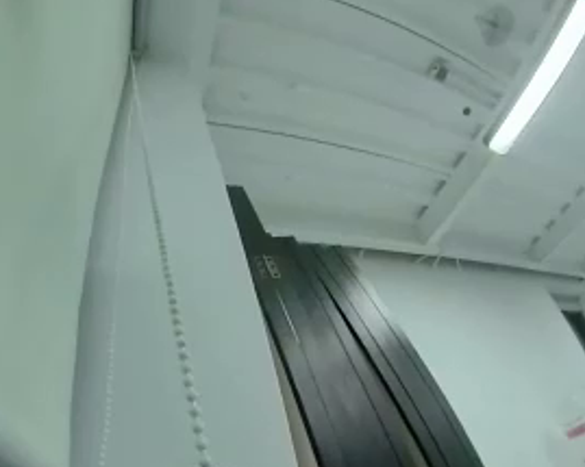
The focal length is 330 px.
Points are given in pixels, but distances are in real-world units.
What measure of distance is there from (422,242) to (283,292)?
8.354ft

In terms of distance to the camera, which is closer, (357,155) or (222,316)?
(222,316)

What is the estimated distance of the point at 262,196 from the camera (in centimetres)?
221.4

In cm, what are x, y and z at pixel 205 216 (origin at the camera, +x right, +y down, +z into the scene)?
(-13.6, -3.0, 51.6)

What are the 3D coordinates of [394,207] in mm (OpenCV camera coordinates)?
(797, -213, 2665)

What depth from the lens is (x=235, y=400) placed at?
301mm

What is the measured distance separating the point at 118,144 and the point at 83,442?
569 millimetres

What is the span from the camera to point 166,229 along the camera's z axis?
18.11 inches

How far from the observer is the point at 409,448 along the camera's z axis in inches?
20.73

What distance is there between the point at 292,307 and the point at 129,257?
26.2 centimetres

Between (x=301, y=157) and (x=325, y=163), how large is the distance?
0.18 meters

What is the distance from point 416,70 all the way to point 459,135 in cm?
66.5

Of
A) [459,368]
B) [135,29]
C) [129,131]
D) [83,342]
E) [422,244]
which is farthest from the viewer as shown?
[422,244]

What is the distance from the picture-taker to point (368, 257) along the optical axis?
269.8 centimetres

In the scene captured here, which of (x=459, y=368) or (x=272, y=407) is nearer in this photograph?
(x=272, y=407)

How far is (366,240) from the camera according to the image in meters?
2.58

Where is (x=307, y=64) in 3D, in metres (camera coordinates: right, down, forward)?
(0.105, -0.887, 1.727)

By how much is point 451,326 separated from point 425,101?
1.59 m

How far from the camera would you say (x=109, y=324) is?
0.31 metres

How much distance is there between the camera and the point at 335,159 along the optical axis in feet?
7.23

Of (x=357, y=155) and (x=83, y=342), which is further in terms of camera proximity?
(x=357, y=155)

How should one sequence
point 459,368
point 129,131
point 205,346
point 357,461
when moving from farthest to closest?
point 459,368
point 129,131
point 357,461
point 205,346

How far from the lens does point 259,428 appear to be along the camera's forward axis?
288mm
